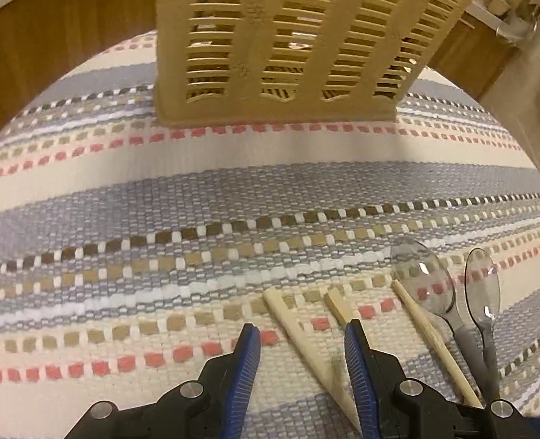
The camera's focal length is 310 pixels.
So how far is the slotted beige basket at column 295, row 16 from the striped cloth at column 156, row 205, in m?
0.124 metres
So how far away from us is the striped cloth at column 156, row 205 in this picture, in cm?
15.1 centimetres
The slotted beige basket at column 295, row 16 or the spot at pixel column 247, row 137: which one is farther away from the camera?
the spot at pixel column 247, row 137
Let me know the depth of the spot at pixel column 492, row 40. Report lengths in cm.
76.9 centimetres
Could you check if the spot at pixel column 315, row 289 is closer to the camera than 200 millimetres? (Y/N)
Y
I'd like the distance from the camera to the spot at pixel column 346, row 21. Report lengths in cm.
14.5 centimetres
